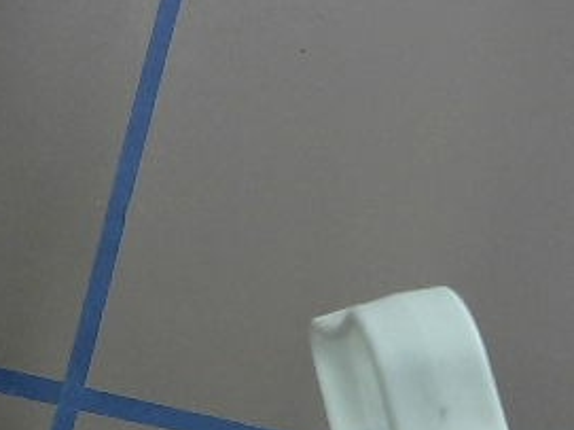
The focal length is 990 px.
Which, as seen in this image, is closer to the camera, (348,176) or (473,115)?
(348,176)

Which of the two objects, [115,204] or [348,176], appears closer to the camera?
[115,204]

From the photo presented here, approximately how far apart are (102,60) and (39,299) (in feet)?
0.35

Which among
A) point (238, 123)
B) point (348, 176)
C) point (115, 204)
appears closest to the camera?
point (115, 204)

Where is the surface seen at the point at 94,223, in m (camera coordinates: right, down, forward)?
(-0.084, 0.004, 0.425)

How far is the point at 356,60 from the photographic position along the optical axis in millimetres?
501

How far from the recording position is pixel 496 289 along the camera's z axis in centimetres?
54.6

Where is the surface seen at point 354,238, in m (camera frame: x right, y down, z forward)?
(0.034, 0.012, 0.497)

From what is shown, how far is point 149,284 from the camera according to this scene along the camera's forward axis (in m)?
0.44

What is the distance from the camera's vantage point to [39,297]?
1.347 ft

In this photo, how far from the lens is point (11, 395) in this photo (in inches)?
15.89

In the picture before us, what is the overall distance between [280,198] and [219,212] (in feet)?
0.11

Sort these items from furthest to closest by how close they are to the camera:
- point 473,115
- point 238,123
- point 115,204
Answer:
point 473,115
point 238,123
point 115,204

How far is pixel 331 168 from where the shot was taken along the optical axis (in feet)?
1.61

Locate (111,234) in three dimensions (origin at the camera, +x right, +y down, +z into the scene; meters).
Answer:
(-0.077, 0.008, 0.429)

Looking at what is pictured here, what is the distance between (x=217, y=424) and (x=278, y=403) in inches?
1.32

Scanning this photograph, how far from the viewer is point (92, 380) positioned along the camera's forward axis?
0.42 meters

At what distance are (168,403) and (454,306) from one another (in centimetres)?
28.5

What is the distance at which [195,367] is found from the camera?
44.8cm

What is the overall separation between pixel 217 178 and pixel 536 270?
8.12 inches

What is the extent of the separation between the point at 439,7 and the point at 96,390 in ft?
0.89

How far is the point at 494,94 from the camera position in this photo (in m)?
0.55

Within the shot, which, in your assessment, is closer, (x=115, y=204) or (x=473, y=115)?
(x=115, y=204)
